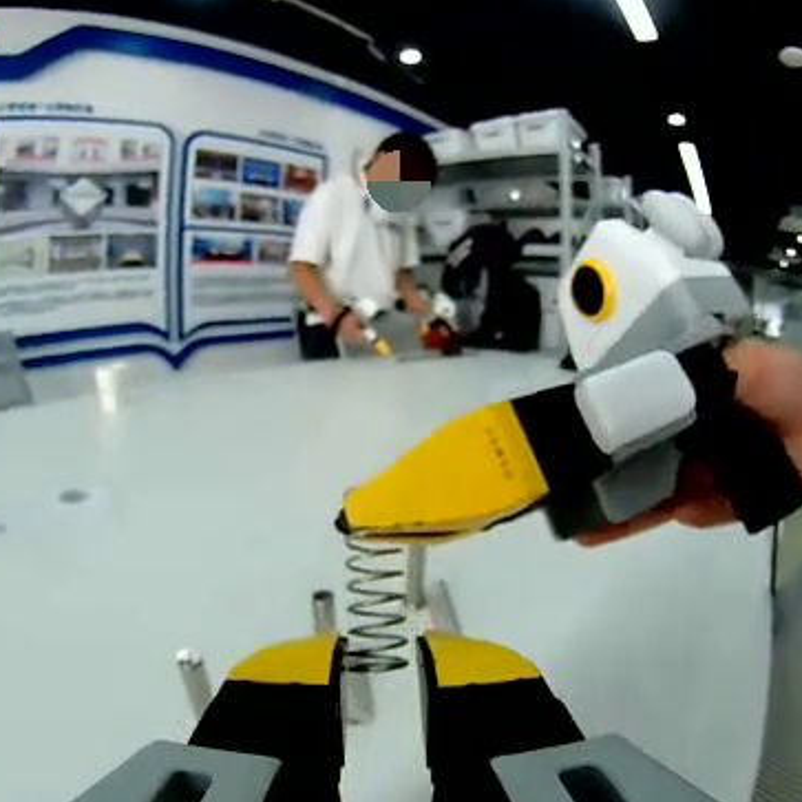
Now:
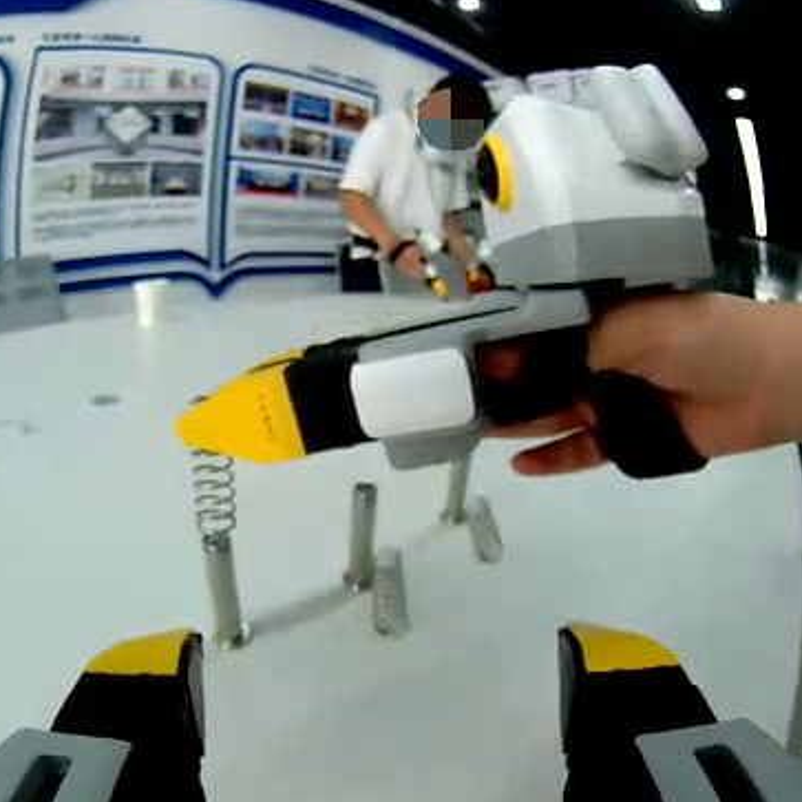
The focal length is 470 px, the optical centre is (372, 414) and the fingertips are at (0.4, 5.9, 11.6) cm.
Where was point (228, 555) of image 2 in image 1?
[201, 667]
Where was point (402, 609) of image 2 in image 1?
[367, 701]
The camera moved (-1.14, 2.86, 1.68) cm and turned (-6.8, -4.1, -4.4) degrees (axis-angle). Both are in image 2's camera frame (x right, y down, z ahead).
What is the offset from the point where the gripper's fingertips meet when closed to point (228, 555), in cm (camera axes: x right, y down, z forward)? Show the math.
In image 1: (201, 667)
Lens distortion: too large to triangulate
Depth by eye ≈ 17.0 cm
Right of the camera ≈ -5.6 cm
Down from the camera ≈ 5.5 cm
Offset = (right, down, depth) - fingertips = (-5.6, 5.5, 17.0) - (0.4, 5.9, 11.6) = (-6.0, -0.4, 5.4) cm
Is that point where the fingertips would close? no
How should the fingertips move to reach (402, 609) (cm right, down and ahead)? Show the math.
In image 1: (367, 701)
Lens distortion: too large to triangulate
Depth by eye ≈ 21.2 cm
Right of the camera ≈ 1.4 cm
Down from the camera ≈ 9.4 cm
Offset = (right, down, depth) - fingertips = (1.4, 9.4, 21.2) - (0.4, 5.9, 11.6) = (1.0, 3.5, 9.6) cm
Is that point where the fingertips would close? no
